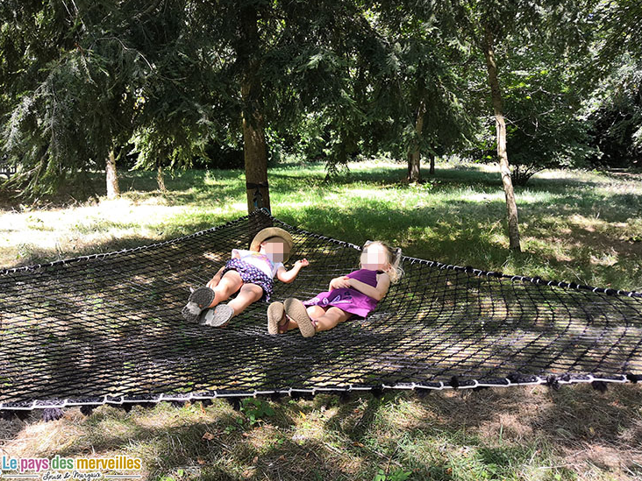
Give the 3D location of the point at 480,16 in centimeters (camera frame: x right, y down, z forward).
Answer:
(139, -197, 406)

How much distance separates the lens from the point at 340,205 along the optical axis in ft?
25.5

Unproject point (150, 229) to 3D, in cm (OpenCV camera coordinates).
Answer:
(-210, -14, 570)

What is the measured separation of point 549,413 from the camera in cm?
222

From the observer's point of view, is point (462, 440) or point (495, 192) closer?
point (462, 440)

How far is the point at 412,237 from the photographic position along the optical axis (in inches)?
214

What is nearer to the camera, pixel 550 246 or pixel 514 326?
pixel 514 326

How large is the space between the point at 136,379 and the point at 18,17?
3425 mm

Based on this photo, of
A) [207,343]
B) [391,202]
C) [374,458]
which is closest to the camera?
[374,458]

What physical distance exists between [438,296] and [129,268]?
2.68 metres

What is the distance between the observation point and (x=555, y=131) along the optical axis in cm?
1139

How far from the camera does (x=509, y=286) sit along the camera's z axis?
12.9ft

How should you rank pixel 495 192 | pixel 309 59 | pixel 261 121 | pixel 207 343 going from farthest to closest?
pixel 495 192 → pixel 261 121 → pixel 309 59 → pixel 207 343

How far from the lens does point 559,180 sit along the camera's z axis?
41.4 ft

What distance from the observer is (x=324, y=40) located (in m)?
3.61

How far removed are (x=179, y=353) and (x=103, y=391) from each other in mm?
464

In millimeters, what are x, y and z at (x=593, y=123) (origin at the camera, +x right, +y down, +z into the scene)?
(8269, -3570, 14122)

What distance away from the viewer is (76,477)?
1.80 m

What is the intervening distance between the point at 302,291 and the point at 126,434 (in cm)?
145

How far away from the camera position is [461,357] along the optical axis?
2.43 m

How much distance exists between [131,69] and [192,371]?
1710 millimetres

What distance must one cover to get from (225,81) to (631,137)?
55.9 ft

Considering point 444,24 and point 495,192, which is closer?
point 444,24
